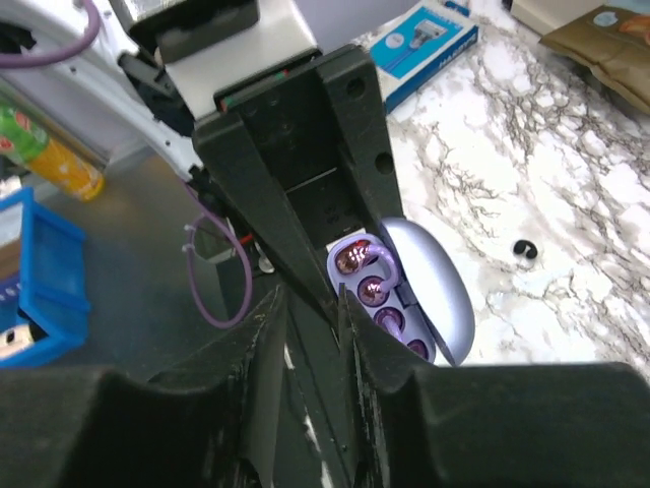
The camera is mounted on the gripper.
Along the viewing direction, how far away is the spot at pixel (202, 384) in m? 0.068
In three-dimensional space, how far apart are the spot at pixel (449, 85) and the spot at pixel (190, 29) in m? 0.526
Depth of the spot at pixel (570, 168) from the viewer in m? 0.496
